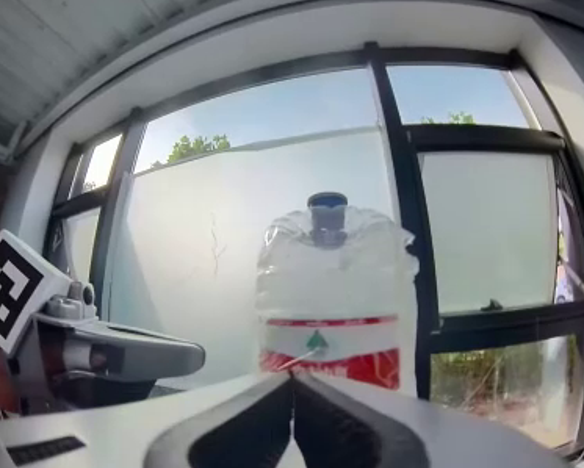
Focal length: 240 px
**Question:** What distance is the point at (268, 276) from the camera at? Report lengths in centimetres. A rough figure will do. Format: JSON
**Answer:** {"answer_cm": 33}

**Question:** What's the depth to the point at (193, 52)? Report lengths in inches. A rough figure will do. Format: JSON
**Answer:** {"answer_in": 46}

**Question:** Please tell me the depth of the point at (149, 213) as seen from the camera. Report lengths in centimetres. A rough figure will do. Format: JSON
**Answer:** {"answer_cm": 127}

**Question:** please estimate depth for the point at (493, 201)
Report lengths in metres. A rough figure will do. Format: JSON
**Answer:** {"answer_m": 0.84}

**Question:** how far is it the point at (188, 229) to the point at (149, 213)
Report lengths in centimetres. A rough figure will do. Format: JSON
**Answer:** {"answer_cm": 34}

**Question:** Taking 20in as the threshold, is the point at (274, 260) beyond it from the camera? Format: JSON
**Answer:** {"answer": false}

